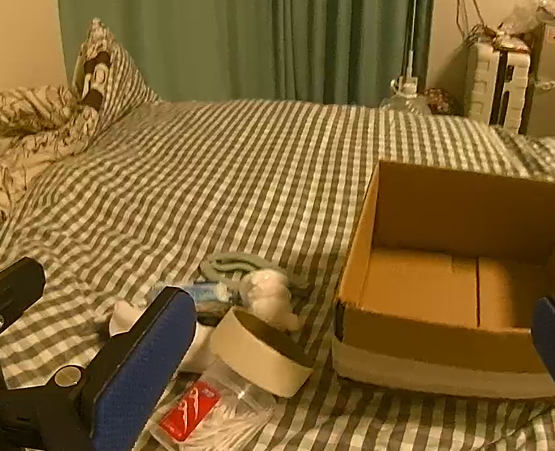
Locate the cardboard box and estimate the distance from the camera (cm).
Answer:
(481, 279), 37.9 cm

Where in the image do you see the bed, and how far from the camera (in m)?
(249, 168), 0.603 m

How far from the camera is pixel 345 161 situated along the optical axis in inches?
23.19

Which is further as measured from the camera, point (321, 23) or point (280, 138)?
point (321, 23)

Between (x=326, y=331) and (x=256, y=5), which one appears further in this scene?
(x=256, y=5)

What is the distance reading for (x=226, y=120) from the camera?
2.470 feet

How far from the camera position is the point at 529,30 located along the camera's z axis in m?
1.47

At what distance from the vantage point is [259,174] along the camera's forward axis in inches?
22.97

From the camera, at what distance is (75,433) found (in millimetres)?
60

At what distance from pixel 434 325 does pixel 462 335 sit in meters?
0.02

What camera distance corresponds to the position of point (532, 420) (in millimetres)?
262

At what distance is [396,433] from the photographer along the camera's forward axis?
26.9 centimetres

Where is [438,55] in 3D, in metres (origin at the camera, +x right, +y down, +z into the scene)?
(0.877, -0.951, 1.975)

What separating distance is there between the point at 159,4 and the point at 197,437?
4.382ft

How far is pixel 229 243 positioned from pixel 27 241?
0.26m

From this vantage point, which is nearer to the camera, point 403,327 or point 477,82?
point 403,327

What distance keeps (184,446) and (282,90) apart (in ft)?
7.72

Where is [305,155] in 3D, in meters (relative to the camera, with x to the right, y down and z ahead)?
(0.043, -0.107, 0.613)

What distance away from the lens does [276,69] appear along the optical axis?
7.649 feet
